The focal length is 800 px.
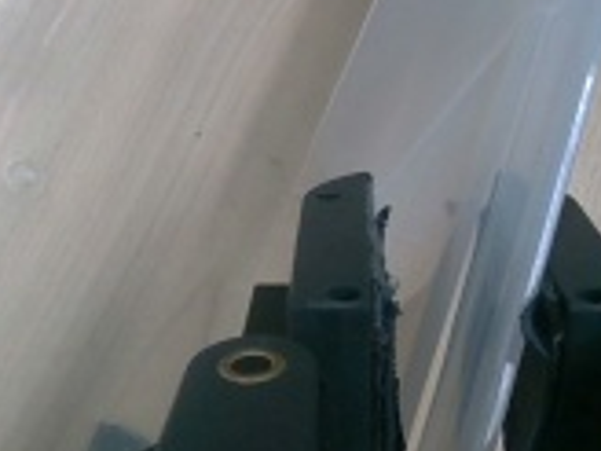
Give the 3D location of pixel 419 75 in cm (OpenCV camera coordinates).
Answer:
(1.5, -1.9, 9.9)

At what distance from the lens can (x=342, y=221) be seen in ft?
0.27

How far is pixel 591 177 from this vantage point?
0.19 metres

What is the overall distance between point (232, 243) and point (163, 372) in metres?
0.03

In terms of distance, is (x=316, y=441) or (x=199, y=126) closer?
(x=316, y=441)

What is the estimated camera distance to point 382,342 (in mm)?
72

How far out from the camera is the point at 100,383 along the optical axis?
0.16 meters

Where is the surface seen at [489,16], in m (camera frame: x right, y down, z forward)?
(0.021, -0.023, 0.089)

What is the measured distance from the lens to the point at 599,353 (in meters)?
0.07

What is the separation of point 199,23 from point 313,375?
0.14 metres

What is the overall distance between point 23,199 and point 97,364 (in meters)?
0.04

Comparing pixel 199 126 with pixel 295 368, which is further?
pixel 199 126

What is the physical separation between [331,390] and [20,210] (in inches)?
4.64

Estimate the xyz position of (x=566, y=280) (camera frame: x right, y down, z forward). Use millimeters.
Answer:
(25, 5, 73)

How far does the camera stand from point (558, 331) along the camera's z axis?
0.07m

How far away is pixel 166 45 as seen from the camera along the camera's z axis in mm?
185

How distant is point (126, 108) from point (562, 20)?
117mm

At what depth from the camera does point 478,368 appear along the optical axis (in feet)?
0.25

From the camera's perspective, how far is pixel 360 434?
71mm

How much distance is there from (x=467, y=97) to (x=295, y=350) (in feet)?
0.14
